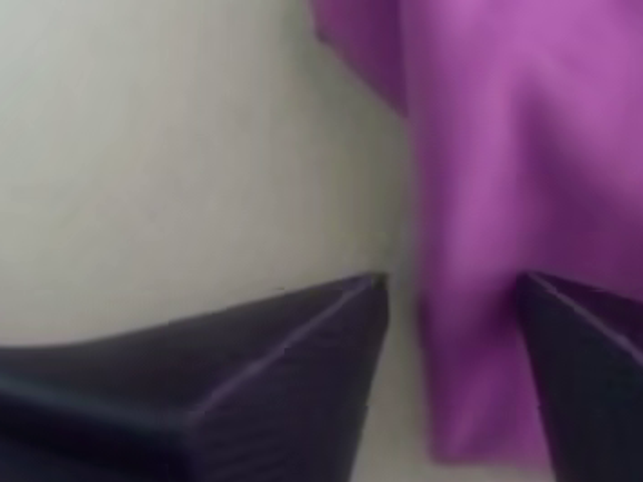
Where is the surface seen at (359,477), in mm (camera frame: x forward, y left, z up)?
(127, -6, -51)

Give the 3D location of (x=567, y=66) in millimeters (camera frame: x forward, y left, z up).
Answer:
(90, -39, 27)

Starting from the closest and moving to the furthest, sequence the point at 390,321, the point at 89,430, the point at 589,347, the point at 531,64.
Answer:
1. the point at 89,430
2. the point at 589,347
3. the point at 531,64
4. the point at 390,321

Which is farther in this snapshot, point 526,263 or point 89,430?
point 526,263

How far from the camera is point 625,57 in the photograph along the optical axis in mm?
89

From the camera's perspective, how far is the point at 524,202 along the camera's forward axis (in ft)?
0.320

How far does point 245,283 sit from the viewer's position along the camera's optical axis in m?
0.128

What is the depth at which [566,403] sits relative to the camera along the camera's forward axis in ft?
0.262

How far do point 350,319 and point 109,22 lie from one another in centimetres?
9.0

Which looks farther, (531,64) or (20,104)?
(20,104)

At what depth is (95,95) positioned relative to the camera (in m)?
0.134

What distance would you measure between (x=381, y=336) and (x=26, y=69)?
10.6 cm

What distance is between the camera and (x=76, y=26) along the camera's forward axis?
134mm

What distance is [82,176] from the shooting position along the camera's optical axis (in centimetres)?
13.6

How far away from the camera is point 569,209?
9.6 centimetres

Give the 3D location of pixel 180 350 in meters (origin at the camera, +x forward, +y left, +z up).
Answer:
(0.064, 0.015, -0.012)

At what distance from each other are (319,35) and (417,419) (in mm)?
79

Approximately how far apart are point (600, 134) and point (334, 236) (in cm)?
5.5

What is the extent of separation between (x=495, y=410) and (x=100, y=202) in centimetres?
9.4

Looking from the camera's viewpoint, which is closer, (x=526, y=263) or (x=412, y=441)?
(x=526, y=263)

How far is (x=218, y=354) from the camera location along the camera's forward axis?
6.3cm

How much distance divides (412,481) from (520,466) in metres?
0.023

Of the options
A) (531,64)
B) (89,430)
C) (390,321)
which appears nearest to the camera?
(89,430)
